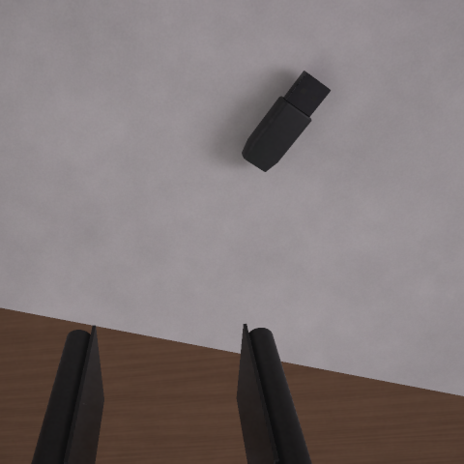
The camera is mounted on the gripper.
The lateral offset of the point at (398,321) from the gripper fingertips is 0.120m right.
The lateral move that lines the hand up with the USB stick is 0.044m right.
The axial distance from the jaws to the USB stick is 0.093m.
Horizontally, the point at (289,227) is offset from the gripper to the right.
The end effector points straight at the point at (454,142) after shifting 0.117m right and 0.019m up.
The depth of the point at (289,227) is 0.204m.
